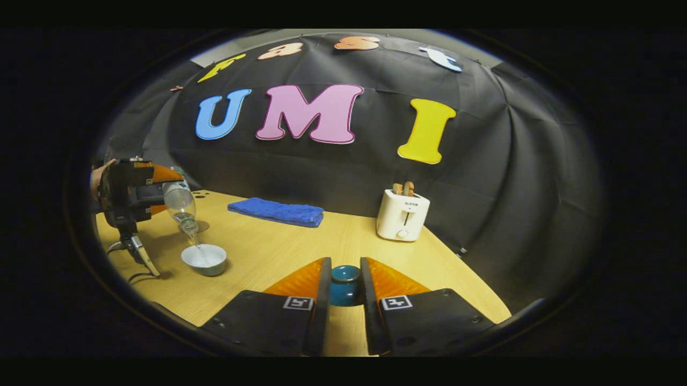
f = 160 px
Estimate how far the blue folded towel at (276, 211) lies from point (355, 215) in the physical scene. That's roughly 11.5 in.
Estimate the distance between the camera and point (386, 290). I'd estimate 3.4 in.
Does the blue folded towel at (276, 211) fall at a range of less than 9 in from the camera? No.
